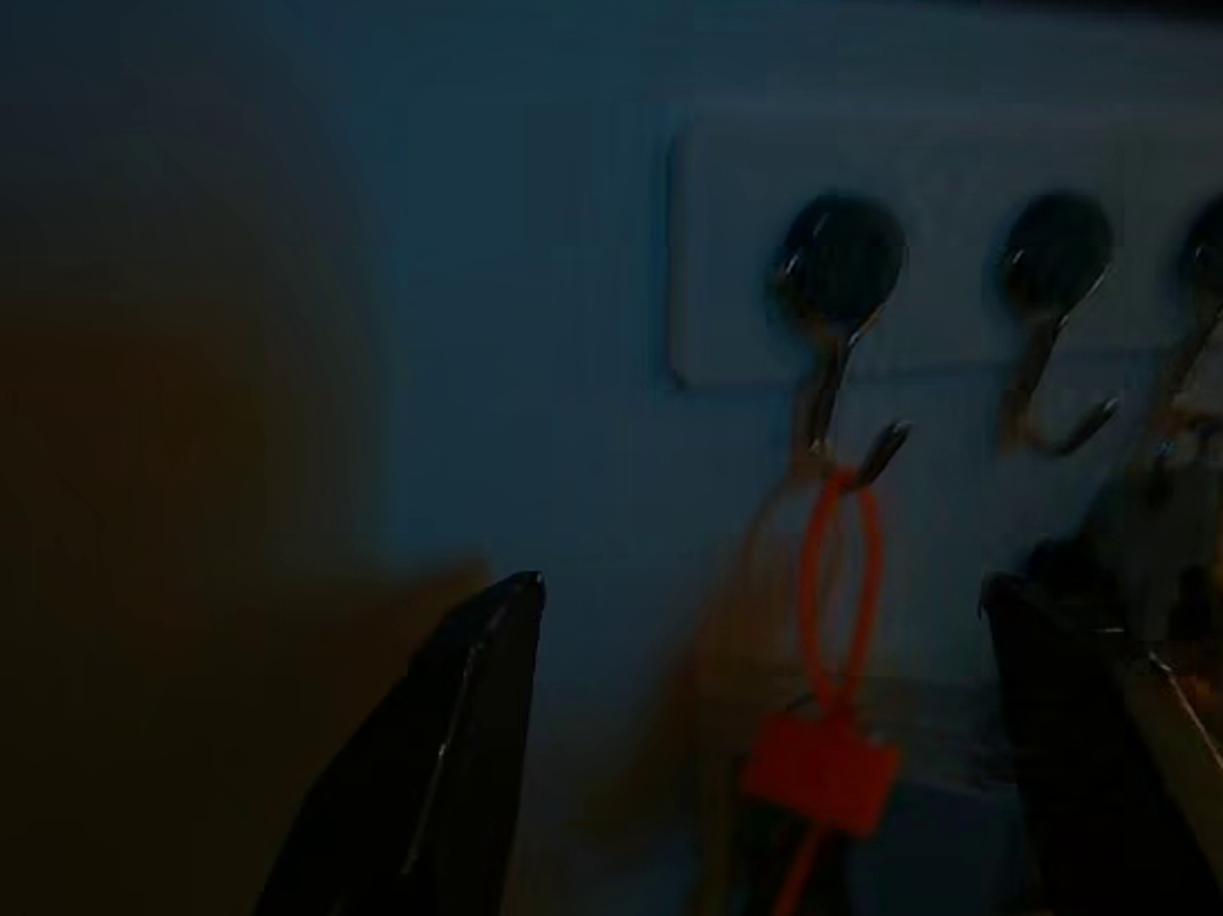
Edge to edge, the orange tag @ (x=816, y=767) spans 2 cm.
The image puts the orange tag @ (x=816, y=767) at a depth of 13 cm.
